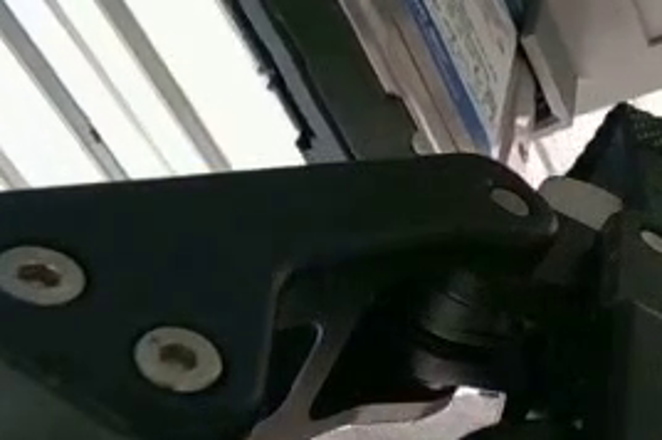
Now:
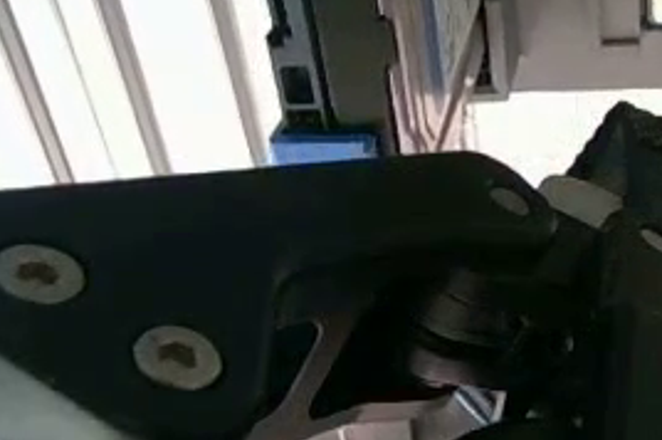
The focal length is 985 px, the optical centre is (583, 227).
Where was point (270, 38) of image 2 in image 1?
[299, 144]
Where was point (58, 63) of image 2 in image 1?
hidden
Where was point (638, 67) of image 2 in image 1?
out of view
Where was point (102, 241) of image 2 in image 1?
on the gripper
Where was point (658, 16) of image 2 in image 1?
out of view
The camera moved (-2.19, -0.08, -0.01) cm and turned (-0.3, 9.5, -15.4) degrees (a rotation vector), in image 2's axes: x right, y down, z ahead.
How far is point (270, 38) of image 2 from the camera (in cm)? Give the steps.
In image 1: (299, 144)
Lens distortion: small
Corrected for the turn = (299, 144) rotated by (0.3, -9.5, 15.4) degrees = (149, 34)
Shift in x = 149 - 270 = -121 px
Pixels from centre = 149 - 583 = -434 px
Depth = (focal length * move right - pixels from centre * move ahead) / shift = (985 * (-2.19) - (-434) * (-0.01)) / (-121) = (-2157.15 - 4.34) / (-121) = -2161.49 / (-121) = 17.9 cm
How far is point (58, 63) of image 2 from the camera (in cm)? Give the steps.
In image 1: hidden, so can't triangulate
Depth by eye ~ 35.3 cm
